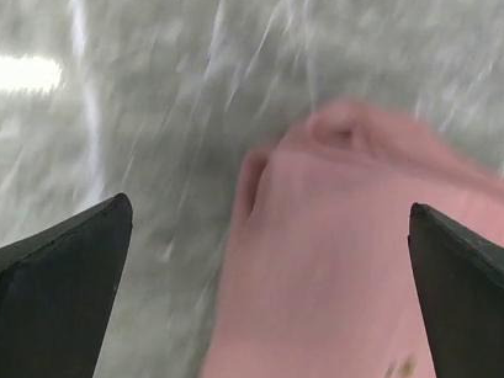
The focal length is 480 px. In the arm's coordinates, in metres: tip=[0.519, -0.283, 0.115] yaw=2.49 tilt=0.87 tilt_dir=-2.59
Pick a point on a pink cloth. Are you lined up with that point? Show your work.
Pink cloth: at (318, 360)
Where the gripper would land if lowered vertically: (201, 174)
Offset right in the image: about 0.046 m
Offset up in the image: about -0.085 m
Image right, in the arm's axes = (cos(yaw), sin(yaw)) = (cos(2.49), sin(2.49)) = (-0.795, 0.606)
Image up, in the arm's axes = (-sin(yaw), cos(yaw)) = (-0.606, -0.795)
Move = offset right * image right + offset up * image up = 0.046 * (-0.795, 0.606) + (-0.085) * (-0.606, -0.795) = (0.015, 0.095) m
Goal = tip + move = (0.519, -0.283) + (0.015, 0.095) = (0.534, -0.188) m
Length of the move = sqrt(0.015^2 + 0.095^2) = 0.096 m
Lined up (within 0.02 m)? 0.096 >= 0.02, so no
